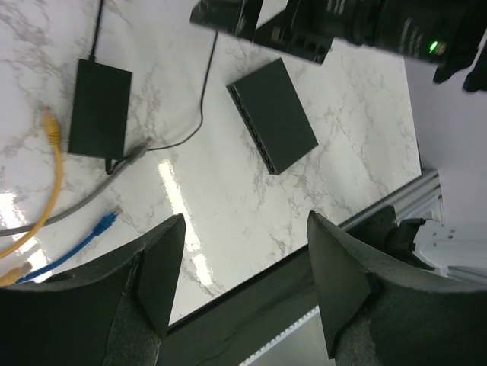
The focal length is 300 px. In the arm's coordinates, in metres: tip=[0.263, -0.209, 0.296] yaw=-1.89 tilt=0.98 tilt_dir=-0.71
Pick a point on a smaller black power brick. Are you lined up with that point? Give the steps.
Smaller black power brick: at (102, 91)
Spot straight below the gripper: (141, 198)
Offset right in the image ≈ -0.049 m
Offset up in the image ≈ 0.123 m
Image right, in the arm's axes = (cos(yaw), sin(yaw)) = (cos(-1.89), sin(-1.89)) = (-0.314, -0.949)
Image up, in the arm's axes = (-sin(yaw), cos(yaw)) = (0.949, -0.314)
Move = offset right * image right + offset up * image up = -0.049 * (-0.314, -0.949) + 0.123 * (0.949, -0.314) = (0.132, 0.008) m
Goal = tip + move = (0.263, -0.209) + (0.132, 0.008) = (0.395, -0.201) m
Length of the move = sqrt(0.132^2 + 0.008^2) = 0.132 m
Lined up (within 0.02 m)? 0.132 >= 0.02, so no
